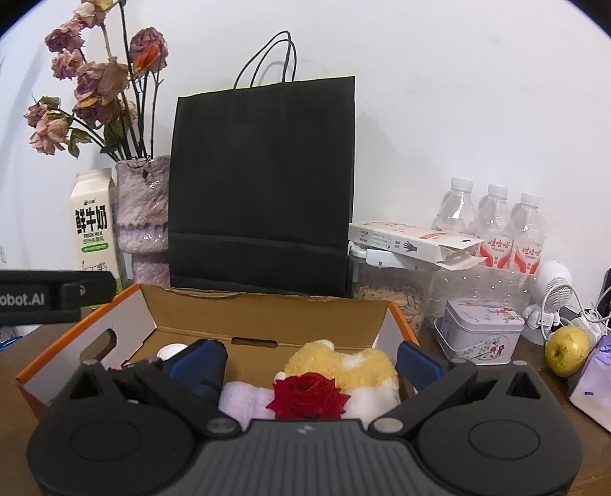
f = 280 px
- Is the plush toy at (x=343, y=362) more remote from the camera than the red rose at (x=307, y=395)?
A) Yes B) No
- A
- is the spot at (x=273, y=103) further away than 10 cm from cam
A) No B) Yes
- B
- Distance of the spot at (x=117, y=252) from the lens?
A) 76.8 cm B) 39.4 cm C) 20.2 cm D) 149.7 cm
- B
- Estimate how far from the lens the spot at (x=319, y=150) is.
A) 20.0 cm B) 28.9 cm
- B
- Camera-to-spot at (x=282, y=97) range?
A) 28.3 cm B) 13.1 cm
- A
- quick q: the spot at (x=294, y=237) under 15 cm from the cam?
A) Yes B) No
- B
